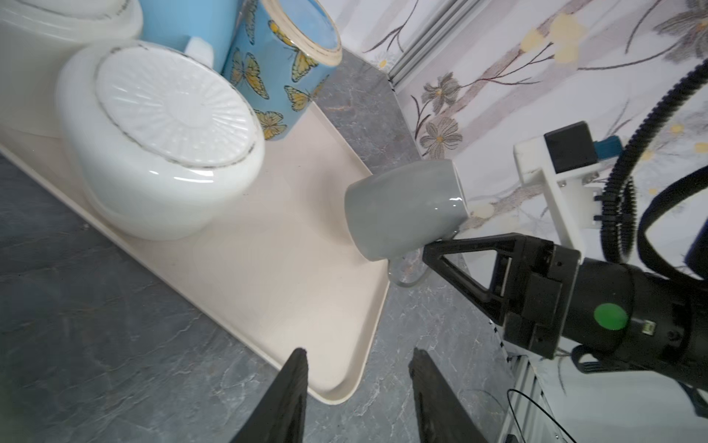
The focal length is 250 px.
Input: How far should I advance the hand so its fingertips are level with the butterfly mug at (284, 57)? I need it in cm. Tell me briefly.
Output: 17.2 cm ahead.
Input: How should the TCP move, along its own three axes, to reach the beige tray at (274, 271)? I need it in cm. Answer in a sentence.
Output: Using the gripper's own axes, the move from the fingertips to the beige tray at (274, 271) is 7.8 cm left, 5.4 cm down and 11.9 cm forward.
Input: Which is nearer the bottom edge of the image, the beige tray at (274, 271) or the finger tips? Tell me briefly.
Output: The finger tips are closer to the bottom edge than the beige tray at (274, 271).
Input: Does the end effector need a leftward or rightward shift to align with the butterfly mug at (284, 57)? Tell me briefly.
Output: Confirmed: left.
